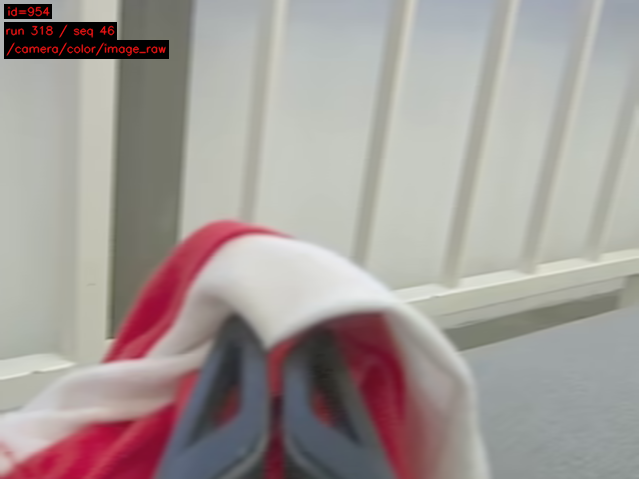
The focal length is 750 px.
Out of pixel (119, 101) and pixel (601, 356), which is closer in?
Pixel (601, 356).
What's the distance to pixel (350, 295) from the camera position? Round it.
9 cm.
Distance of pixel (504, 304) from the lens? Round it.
127 cm.
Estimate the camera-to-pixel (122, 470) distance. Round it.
9 cm.
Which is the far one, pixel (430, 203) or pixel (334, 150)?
Pixel (430, 203).
